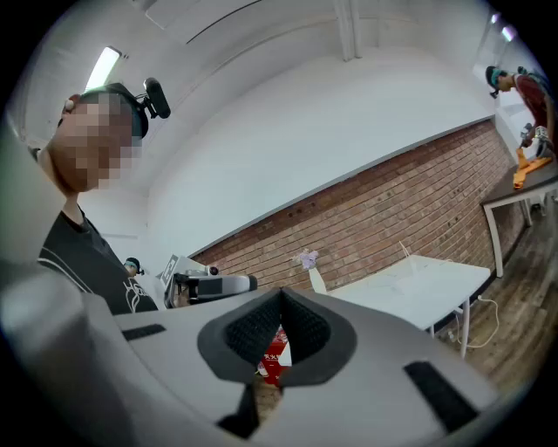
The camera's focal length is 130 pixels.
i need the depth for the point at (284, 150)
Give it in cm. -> 93.9
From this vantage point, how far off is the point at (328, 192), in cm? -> 94.2
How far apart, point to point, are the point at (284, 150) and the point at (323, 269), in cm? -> 93.3
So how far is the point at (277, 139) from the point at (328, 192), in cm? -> 59.7
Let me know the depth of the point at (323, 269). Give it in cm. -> 89.1
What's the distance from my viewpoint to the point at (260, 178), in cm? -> 98.8
